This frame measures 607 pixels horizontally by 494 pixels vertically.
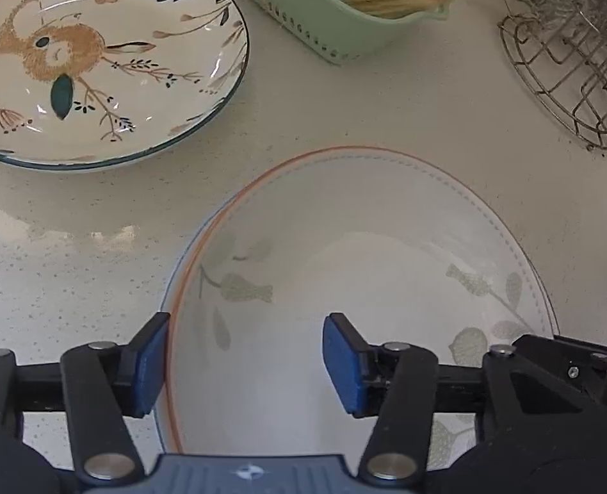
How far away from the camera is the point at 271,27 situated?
30.4 cm

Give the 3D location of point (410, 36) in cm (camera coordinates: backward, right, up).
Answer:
(-34.9, 8.8, 16.4)

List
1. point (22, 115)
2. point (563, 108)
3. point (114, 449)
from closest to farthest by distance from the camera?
point (114, 449) → point (22, 115) → point (563, 108)

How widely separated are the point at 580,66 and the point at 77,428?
1.766 ft

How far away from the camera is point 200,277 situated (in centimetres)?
17.6

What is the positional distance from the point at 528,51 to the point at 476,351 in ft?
1.05

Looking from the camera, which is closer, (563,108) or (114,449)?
(114,449)

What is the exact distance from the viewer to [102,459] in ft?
0.20

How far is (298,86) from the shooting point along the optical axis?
0.946ft

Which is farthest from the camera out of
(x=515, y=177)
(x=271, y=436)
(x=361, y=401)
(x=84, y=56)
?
(x=515, y=177)

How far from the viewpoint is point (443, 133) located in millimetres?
312

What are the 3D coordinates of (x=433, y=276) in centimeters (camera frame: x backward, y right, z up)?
(-23.6, 6.5, -1.5)

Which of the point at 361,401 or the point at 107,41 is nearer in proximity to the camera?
the point at 361,401

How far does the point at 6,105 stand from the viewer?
8.54 inches

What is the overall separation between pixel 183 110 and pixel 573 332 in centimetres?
28.0

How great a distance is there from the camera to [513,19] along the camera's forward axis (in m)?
0.42

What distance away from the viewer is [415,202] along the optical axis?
228mm

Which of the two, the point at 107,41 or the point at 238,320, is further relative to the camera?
the point at 107,41

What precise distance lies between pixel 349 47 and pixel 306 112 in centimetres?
5.1

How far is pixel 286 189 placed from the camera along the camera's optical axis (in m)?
0.20

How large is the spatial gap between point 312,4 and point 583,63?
1.170 ft

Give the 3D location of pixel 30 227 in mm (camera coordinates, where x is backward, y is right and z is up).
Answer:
(-204, -130, 8)

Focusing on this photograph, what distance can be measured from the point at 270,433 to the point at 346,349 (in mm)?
89
